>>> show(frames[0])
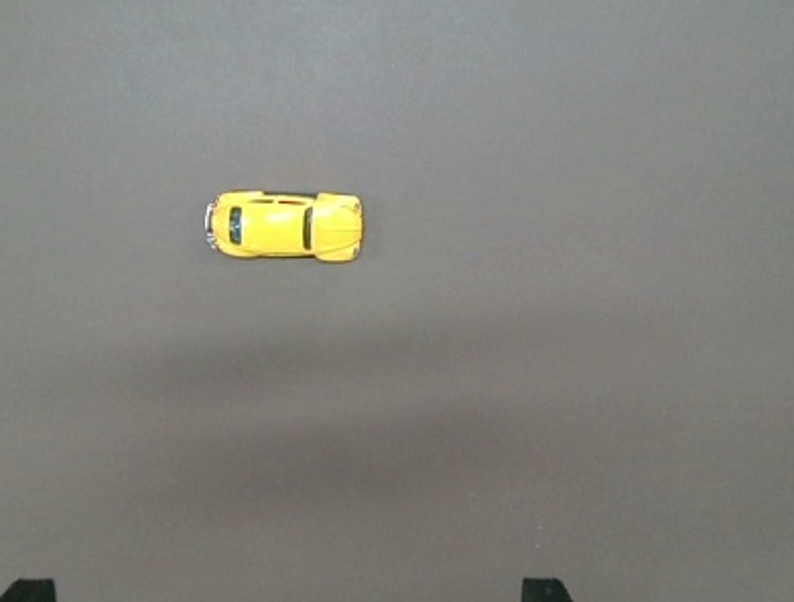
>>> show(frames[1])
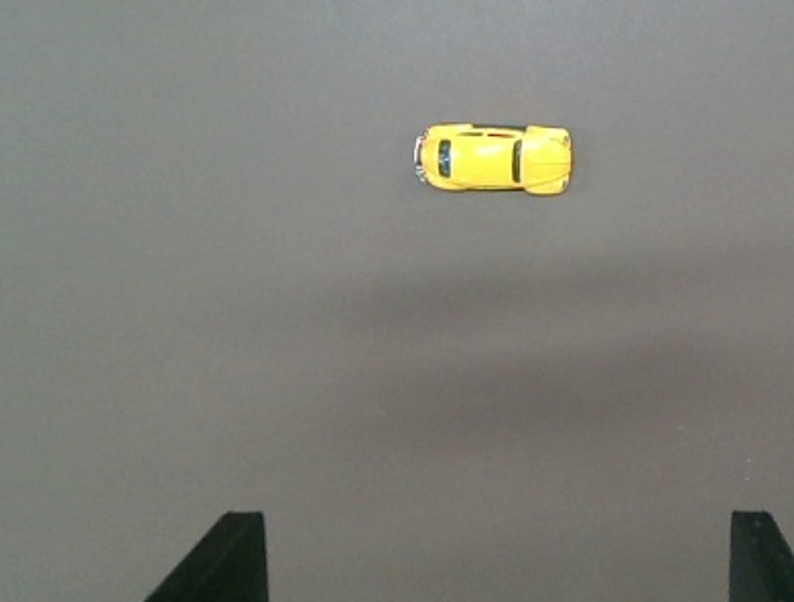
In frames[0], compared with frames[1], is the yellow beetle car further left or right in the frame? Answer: left
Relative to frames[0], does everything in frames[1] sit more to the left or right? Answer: right
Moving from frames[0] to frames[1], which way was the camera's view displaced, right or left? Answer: left
